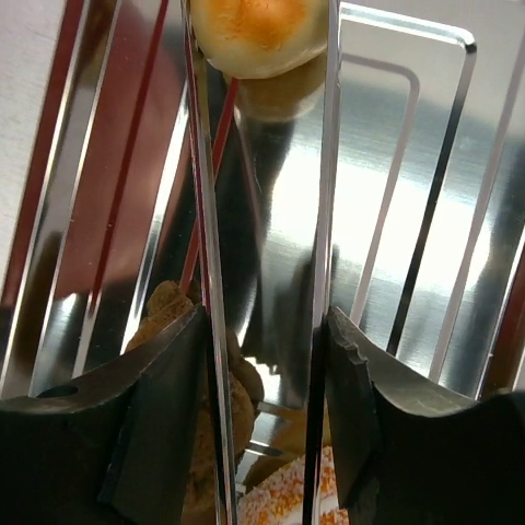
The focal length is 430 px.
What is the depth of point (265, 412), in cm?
21.6
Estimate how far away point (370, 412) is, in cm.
7.3
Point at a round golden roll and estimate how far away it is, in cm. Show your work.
Location: (252, 38)
Edges: (197, 39), (326, 39)
Apparent span = 326 - 197 = 129 px
Actual span ≈ 5.4 cm
Distance = focal length · actual span / apparent span = 430 · 5.4 / 129 = 18.0 cm
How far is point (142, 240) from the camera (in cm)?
21.8
